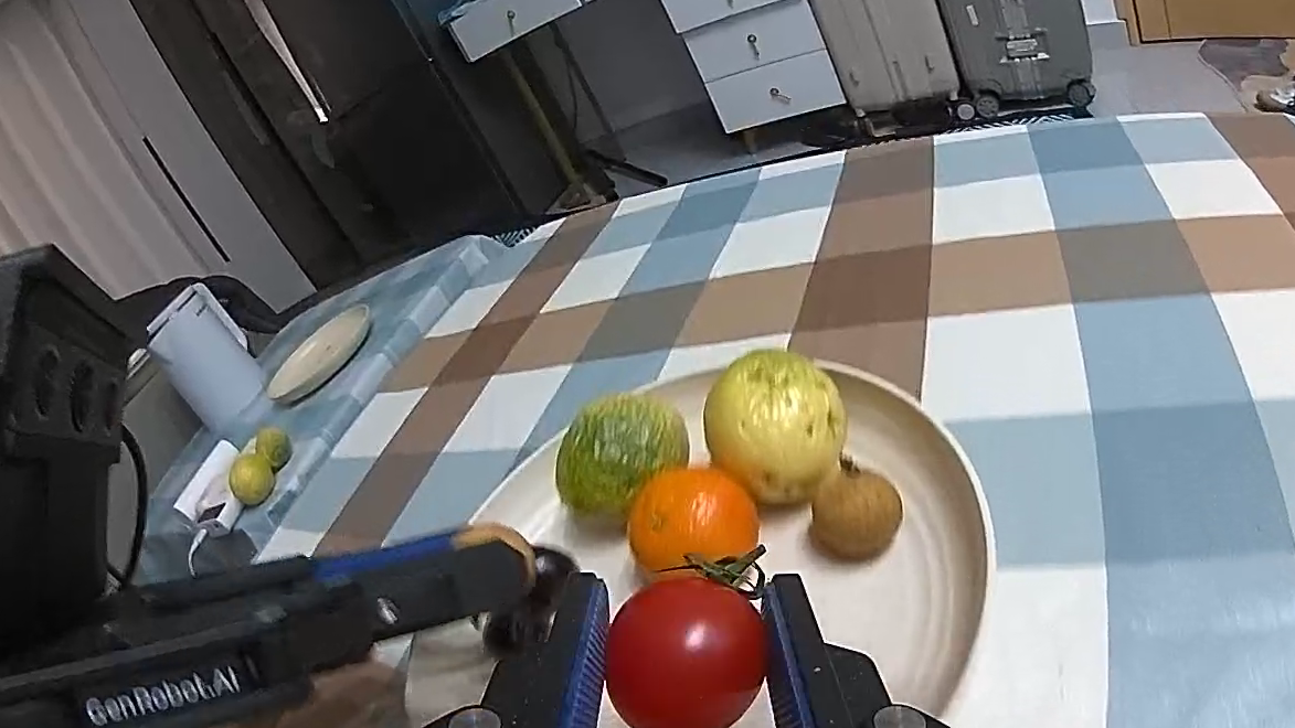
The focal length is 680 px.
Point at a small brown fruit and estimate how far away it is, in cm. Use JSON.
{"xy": [856, 513], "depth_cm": 19.5}
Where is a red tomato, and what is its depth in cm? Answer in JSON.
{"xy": [690, 642], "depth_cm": 11.0}
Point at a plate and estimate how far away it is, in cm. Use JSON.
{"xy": [333, 343], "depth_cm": 91.8}
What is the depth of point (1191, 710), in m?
0.129
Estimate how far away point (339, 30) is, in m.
1.873
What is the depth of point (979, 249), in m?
0.307
